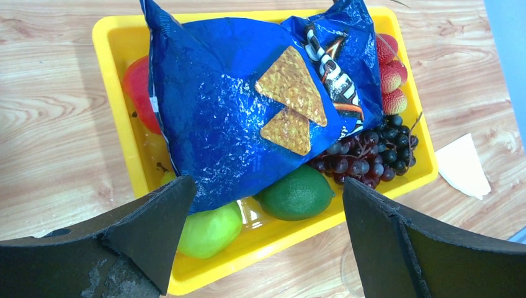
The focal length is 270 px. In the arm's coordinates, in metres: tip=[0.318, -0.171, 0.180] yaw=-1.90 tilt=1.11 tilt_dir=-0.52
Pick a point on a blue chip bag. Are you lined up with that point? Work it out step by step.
Blue chip bag: at (263, 88)
Where the gripper would land, going straight down: (231, 187)
Gap right in the picture ≈ 0.015 m
Gap up in the picture ≈ 0.075 m
Picture right, in the arm's axes = (cos(yaw), sin(yaw)) = (cos(-1.90), sin(-1.90)) = (-0.323, -0.946)
Picture up, in the arm's axes = (-sin(yaw), cos(yaw)) = (0.946, -0.323)
Move = gap right · picture right + gap up · picture up = 0.015 · (-0.323, -0.946) + 0.075 · (0.946, -0.323) = (0.066, -0.038) m
Target = tip + move = (0.318, -0.171) + (0.066, -0.038) = (0.384, -0.209) m
Distance to move = √(0.066² + (-0.038)²) = 0.076 m
Lined up (within 0.02 m)? 0.076 ≥ 0.02, so no
